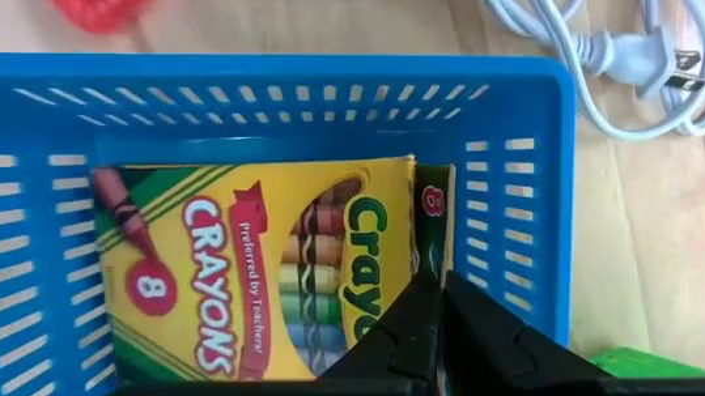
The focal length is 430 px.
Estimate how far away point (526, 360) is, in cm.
6.3
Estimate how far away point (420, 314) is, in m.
0.080
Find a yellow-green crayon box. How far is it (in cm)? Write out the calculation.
Location: (255, 251)
Edge pixels: (104, 276), (411, 266)
Apparent span = sqrt((411 - 104)^2 + (276 - 266)^2) = 307 px
Physical span: about 9.6 cm
Distance from the camera = focal length * physical span / apparent span = 430 * 9.6 / 307 = 13.4 cm
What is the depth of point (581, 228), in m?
0.181
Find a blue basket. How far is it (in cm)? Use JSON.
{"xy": [89, 111], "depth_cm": 11.4}
